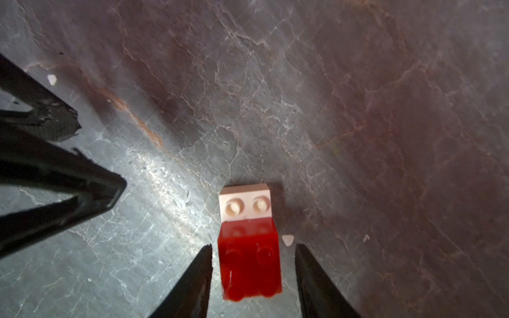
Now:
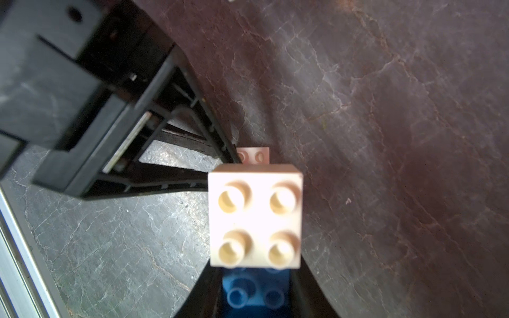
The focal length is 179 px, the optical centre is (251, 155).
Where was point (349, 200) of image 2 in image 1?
[367, 237]
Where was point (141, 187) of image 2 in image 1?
moved
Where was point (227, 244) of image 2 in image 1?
moved
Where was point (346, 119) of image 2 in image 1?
[361, 142]
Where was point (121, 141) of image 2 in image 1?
moved
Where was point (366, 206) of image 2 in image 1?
[386, 241]
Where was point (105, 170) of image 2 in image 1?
moved
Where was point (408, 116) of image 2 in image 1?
[430, 134]
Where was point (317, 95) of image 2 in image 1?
[326, 114]
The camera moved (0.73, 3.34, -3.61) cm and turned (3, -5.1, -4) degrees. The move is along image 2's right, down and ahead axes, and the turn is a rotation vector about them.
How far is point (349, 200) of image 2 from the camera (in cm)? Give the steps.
Same point in image 1: (367, 237)
Lens distortion: small, but non-square pixels can throw off triangulation
Depth by eye ≈ 16.0 cm
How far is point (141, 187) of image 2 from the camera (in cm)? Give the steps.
Same point in image 1: it moved, so can't triangulate
Depth by eye ≈ 8.2 cm
